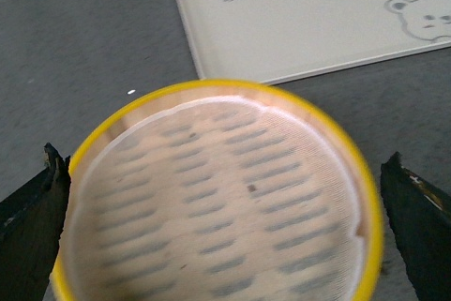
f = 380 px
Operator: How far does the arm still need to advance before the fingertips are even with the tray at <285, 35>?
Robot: 36.4 centimetres
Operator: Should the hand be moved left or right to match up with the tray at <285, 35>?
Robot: right
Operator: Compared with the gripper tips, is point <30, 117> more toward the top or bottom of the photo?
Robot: top
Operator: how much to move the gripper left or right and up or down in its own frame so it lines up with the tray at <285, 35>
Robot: right 11.3 centimetres and down 9.8 centimetres
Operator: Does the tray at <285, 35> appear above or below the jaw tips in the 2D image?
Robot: above
